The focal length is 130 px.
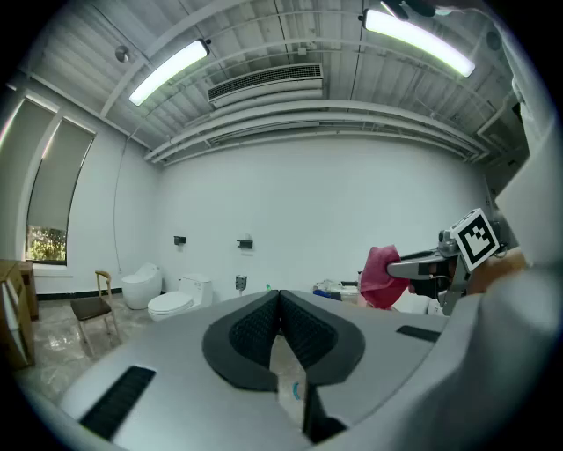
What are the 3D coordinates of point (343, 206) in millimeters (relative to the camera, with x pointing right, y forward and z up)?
(685, 1349, 212)

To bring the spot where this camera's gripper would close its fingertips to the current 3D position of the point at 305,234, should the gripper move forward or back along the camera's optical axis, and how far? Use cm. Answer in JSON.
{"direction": "forward", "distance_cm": 127.9}

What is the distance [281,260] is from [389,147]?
202.9 centimetres

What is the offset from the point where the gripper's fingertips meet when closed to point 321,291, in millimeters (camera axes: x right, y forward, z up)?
(357, 969, -523)

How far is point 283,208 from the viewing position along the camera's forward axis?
1.477 metres

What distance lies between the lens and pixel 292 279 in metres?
1.355

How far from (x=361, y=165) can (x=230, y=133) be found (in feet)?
5.953

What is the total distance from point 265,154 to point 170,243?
204.1 cm

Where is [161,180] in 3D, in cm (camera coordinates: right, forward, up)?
(-243.6, 210.2, 94.5)

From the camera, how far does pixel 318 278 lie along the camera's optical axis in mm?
1300

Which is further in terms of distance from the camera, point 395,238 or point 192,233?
point 192,233

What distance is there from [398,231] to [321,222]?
901mm

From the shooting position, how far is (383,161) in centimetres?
131.5

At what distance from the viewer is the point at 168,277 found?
1742mm

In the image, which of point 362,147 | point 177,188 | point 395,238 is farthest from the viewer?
point 177,188

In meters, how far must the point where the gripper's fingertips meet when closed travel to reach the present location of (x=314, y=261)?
1.311

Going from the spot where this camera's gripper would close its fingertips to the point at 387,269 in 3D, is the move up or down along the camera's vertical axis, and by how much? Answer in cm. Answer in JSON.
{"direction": "down", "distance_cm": 2.7}

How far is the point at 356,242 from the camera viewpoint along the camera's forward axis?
1270 millimetres

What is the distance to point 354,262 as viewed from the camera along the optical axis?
49.07 inches

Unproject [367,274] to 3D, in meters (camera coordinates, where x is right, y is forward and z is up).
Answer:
(0.174, 0.230, -0.097)

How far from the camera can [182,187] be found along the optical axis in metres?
1.902

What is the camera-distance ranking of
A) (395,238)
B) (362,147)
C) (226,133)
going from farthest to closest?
(226,133) → (362,147) → (395,238)

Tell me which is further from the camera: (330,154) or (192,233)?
(192,233)

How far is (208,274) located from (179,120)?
94.93 inches

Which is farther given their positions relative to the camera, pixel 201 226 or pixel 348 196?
pixel 201 226

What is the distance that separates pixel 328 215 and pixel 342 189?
342 millimetres

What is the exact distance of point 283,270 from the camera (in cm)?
138.8
